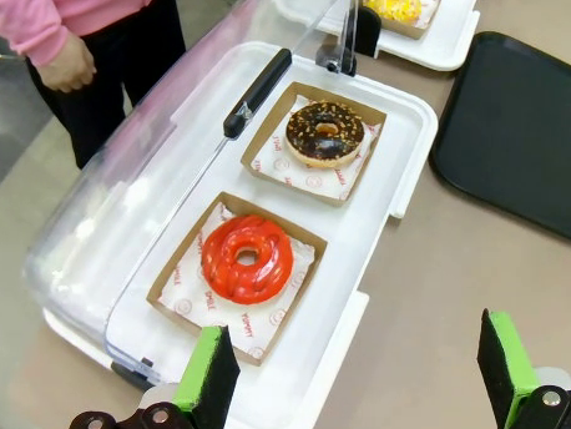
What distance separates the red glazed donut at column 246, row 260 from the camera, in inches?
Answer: 17.9 inches
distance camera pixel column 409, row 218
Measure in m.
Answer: 0.504 meters
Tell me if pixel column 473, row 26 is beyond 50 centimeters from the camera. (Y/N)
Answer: Y
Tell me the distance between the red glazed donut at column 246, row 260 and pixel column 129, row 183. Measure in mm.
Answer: 174 millimeters
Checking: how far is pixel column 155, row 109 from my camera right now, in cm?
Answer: 35.7 centimeters
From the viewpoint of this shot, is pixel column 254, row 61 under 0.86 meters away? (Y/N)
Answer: Y
